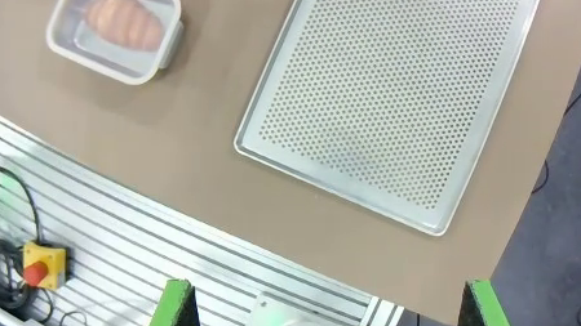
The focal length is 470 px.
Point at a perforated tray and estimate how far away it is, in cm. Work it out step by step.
Pixel: (386, 75)
Edge pixels: (289, 14), (499, 105)
Span in the image = sqrt((499 - 289)^2 + (105 - 14)^2) = 229 px
True span: about 30.8 cm
Distance from the camera = focal length * true span / span in the image = 470 * 30.8 / 229 = 63.2 cm
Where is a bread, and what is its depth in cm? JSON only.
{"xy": [120, 19], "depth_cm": 57.3}
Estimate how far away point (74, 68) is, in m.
0.623
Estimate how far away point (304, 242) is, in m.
0.627
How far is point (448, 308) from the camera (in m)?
0.628
